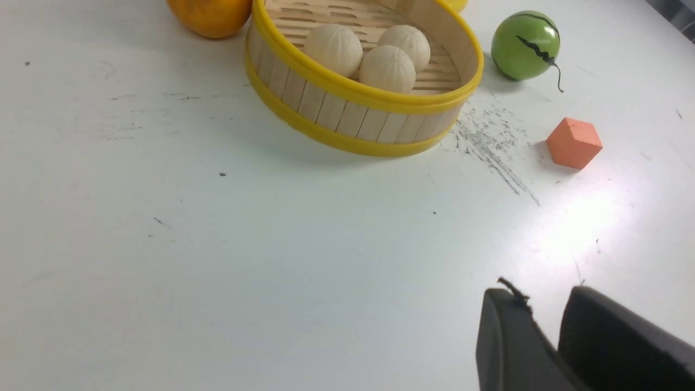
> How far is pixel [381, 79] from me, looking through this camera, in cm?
roughly 42.8 cm
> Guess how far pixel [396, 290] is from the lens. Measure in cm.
roughly 36.3 cm
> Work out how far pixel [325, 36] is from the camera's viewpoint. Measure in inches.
roughly 16.9 in
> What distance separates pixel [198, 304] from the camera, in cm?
roughly 31.2 cm
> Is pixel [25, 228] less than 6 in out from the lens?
no
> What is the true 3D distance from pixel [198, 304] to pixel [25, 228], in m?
roughly 0.118 m
